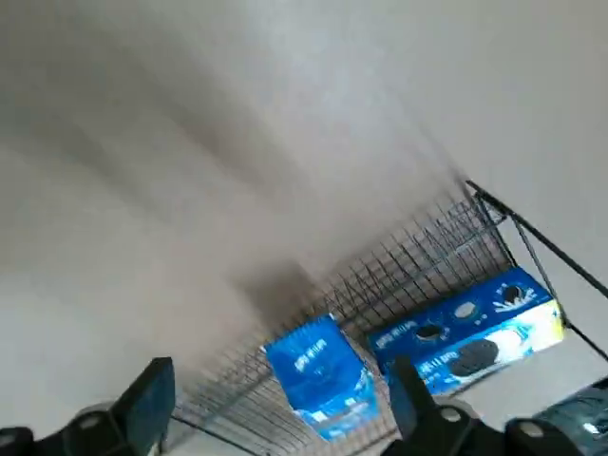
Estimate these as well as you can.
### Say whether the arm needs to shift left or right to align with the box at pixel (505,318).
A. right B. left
A

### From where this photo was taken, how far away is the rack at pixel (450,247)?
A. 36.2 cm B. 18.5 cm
A

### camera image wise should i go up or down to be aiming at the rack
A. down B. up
B

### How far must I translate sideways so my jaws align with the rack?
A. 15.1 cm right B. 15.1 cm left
A

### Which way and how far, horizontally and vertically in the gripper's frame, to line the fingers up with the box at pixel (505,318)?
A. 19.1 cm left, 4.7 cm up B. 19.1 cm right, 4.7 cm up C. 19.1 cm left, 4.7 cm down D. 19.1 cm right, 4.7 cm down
D

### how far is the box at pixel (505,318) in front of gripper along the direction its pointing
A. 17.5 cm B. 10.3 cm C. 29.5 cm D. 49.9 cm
A

